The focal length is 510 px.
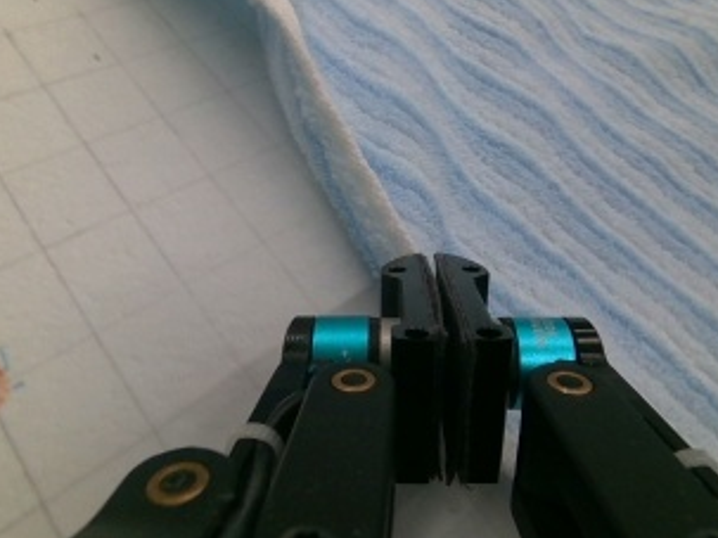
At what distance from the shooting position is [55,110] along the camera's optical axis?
5.17 inches

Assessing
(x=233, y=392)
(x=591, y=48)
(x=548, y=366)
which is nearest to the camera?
(x=548, y=366)

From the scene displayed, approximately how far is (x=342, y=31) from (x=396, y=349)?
0.127 meters

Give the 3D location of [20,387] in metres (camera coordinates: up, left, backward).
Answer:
(-0.022, 0.062, -0.096)

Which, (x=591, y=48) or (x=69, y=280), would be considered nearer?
(x=69, y=280)

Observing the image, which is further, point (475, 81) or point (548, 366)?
point (475, 81)

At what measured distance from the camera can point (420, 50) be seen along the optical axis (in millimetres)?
167

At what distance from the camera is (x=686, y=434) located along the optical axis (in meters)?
0.110

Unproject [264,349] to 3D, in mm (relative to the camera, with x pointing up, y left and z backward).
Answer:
(-17, 19, -107)

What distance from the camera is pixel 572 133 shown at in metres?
0.156

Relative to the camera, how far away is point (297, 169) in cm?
13.3

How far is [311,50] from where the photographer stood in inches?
6.22

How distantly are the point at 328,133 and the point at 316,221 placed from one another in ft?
0.085

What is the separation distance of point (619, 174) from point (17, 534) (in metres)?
0.165

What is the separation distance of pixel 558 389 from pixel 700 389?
0.242 feet

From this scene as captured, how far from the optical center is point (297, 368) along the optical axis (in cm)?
8.2

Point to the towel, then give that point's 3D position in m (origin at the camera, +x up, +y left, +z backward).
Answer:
[612, 169], at (0.030, -0.076, -0.151)

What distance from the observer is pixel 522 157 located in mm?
146
